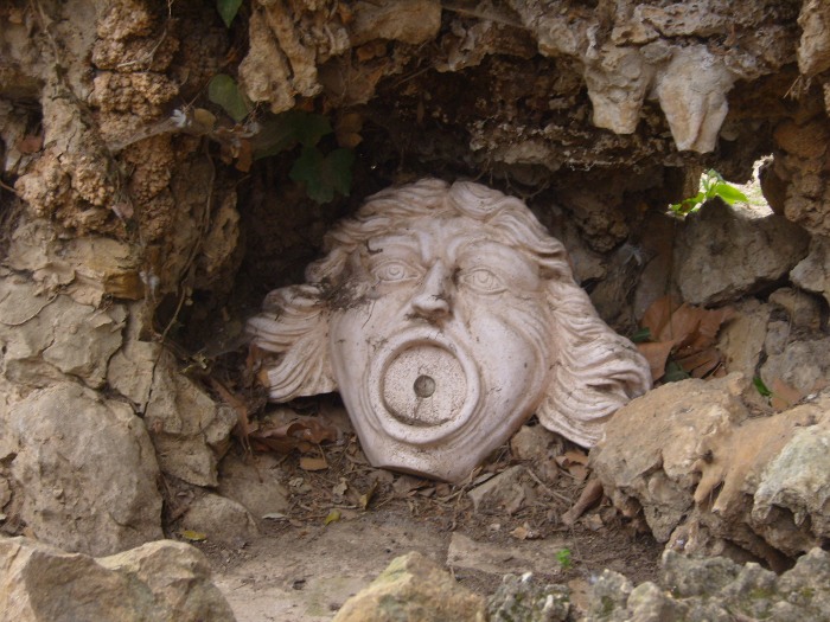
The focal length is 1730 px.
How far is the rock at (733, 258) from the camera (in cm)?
230.3
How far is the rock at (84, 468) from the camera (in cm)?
192.7
